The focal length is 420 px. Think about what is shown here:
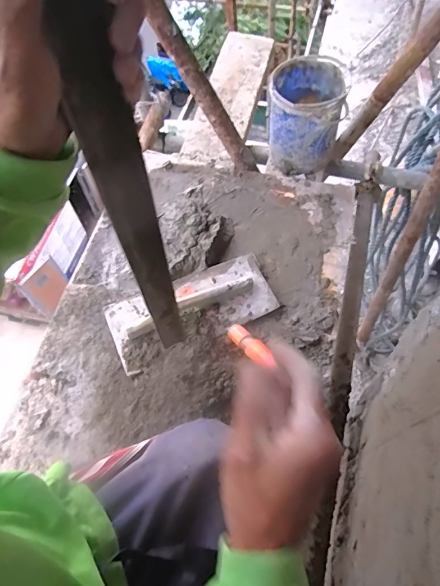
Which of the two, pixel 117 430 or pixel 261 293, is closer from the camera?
pixel 117 430

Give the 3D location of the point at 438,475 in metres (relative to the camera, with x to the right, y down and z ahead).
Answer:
(0.233, 0.195, 0.422)

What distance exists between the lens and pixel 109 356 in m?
0.83

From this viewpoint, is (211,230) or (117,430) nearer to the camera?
(117,430)

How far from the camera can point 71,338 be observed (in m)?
0.84

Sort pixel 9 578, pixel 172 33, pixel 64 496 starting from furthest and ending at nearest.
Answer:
pixel 172 33
pixel 64 496
pixel 9 578

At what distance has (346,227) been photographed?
961 mm

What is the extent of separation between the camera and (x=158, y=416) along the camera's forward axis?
74.0 cm

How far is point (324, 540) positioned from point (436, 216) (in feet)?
3.48

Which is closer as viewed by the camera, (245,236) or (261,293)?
(261,293)

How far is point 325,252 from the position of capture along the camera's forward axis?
938 mm

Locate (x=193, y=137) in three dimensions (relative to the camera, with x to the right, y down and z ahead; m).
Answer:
(-0.070, -0.418, 1.155)

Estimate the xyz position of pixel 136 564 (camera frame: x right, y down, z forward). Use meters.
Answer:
(-0.089, 0.293, 0.435)

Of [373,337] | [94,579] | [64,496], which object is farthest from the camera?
[373,337]

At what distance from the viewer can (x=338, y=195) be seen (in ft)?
3.33

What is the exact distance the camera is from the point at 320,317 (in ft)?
2.83

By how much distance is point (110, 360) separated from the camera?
825mm

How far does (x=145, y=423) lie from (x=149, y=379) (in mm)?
81

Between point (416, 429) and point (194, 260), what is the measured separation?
0.55 meters

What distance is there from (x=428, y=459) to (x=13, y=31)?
52.1 cm

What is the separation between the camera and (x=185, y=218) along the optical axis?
0.94 meters

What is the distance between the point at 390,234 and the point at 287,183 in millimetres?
656

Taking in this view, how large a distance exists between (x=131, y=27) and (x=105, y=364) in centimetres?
68.5
